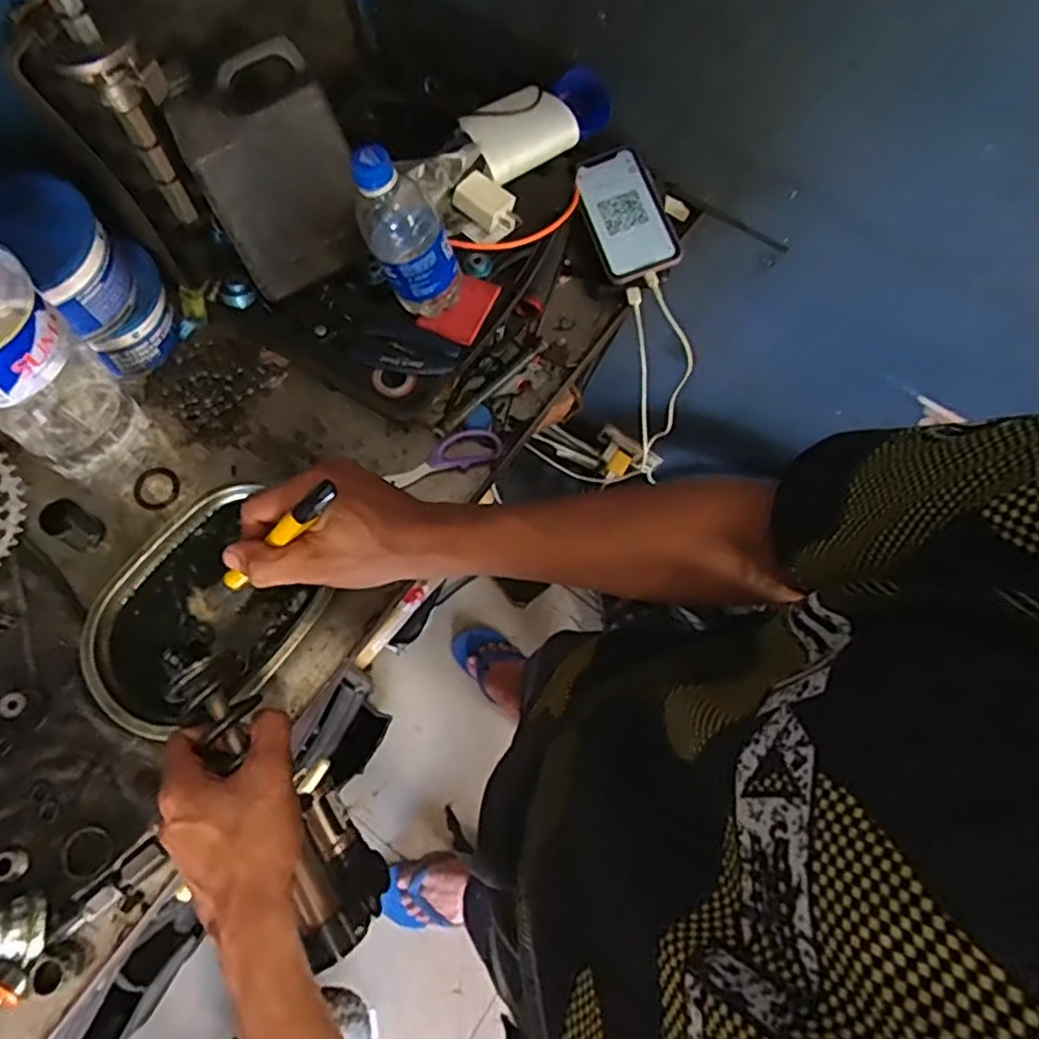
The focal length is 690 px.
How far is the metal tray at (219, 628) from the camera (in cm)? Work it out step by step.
Edges: (79, 655), (260, 488)
Actual size across the view ~ 20.9 cm
Size in pixels = sqrt((260 - 79)**2 + (655 - 488)**2) = 246 px
Distance from the camera = focal length * actual size / size in pixels = 690 * 20.9 / 246 = 58.6 cm
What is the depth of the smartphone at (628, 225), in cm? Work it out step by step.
Edges: (603, 155), (648, 273)
Actual size across the view ~ 13.3 cm
Size in pixels = sqrt((648 - 603)**2 + (273 - 155)**2) = 126 px
Distance from the camera = focal length * actual size / size in pixels = 690 * 13.3 / 126 = 72.8 cm
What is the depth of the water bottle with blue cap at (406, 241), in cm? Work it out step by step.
Edges: (355, 150), (447, 307)
Actual size across the view ~ 15.5 cm
Size in pixels = sqrt((447 - 355)**2 + (307 - 150)**2) = 182 px
Distance from the camera = focal length * actual size / size in pixels = 690 * 15.5 / 182 = 58.8 cm
